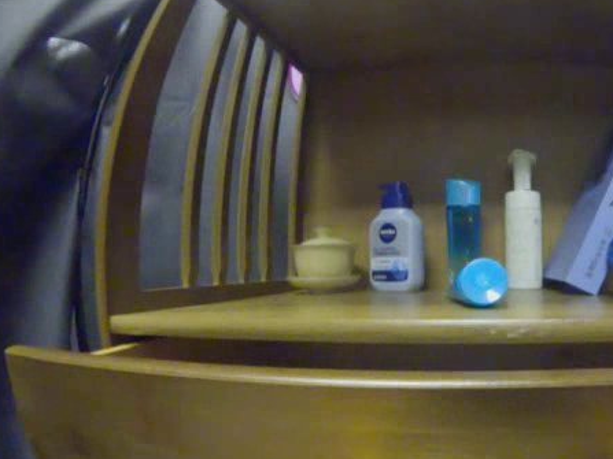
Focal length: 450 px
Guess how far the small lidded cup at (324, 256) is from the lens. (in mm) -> about 533 mm
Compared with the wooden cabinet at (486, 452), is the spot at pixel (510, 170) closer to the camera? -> no
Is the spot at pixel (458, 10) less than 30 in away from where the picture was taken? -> yes
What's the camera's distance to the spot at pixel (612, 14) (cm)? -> about 39.6 cm
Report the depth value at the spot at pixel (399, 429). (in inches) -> about 5.5 in
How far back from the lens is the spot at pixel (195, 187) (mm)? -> about 436 mm
